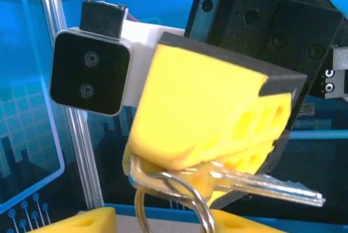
Query: For alignment with the silver key near (270,188), what lateral step should the arm take? I need it in centimeters.
Result: right 3.0 cm
Query: how far is the silver key near (270,188) off the gripper line vertically in the hand cam
I need it in centimeters.
Result: up 2.3 cm
Query: From the camera, how far is the silver key near (270,188)? I need it in centimeters.
Result: approximately 7.5 cm
